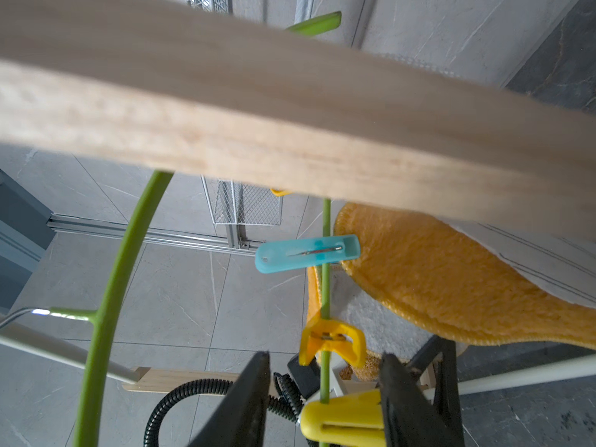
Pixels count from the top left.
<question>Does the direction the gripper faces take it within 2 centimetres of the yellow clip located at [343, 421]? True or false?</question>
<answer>False</answer>
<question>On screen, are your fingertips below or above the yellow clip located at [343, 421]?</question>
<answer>Above</answer>
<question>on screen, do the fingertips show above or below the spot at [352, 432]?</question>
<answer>Above</answer>
